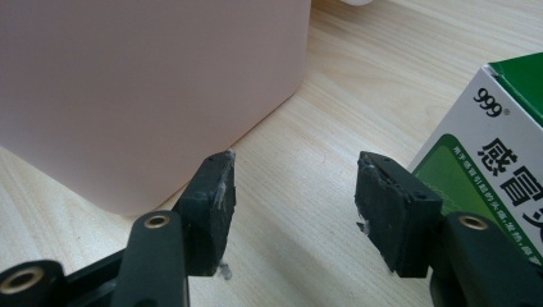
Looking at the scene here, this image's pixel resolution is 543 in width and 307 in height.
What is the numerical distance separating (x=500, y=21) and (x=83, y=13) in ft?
0.97

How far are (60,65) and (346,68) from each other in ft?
0.58

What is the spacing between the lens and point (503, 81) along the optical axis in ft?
0.29

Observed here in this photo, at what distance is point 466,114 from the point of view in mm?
104

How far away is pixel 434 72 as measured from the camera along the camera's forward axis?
20.0 centimetres

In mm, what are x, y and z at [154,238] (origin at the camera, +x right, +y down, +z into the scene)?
(-26, 19, 62)

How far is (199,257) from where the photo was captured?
0.251ft

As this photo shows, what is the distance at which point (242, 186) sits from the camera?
0.16 m

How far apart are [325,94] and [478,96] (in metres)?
0.10

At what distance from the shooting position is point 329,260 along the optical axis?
0.439 feet

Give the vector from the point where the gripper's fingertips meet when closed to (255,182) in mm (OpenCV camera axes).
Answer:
(-18, 10, 45)

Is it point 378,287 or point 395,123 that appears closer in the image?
point 378,287

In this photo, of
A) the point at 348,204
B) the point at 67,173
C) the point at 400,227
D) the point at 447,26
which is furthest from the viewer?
the point at 447,26

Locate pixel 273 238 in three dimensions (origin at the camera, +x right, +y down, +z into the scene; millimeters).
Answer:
(1, 43, 140)

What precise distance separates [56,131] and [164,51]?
42mm

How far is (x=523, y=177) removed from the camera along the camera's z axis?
0.09 m

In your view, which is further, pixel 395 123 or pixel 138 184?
pixel 395 123

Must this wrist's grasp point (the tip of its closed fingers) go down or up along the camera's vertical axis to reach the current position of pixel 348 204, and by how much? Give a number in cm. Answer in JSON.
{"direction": "down", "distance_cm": 2.1}

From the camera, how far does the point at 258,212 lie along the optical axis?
14.8 cm

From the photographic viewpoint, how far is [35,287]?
5.1cm

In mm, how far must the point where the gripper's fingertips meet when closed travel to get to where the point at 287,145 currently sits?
59

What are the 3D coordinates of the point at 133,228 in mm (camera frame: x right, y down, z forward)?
(-33, 18, 66)

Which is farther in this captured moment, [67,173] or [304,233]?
[304,233]

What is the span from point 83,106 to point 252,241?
9.4 centimetres

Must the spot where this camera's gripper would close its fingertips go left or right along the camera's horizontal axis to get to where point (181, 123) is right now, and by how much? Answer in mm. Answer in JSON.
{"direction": "left", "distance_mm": 48}

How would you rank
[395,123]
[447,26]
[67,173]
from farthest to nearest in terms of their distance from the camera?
[447,26] > [395,123] > [67,173]

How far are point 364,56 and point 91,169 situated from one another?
0.19m
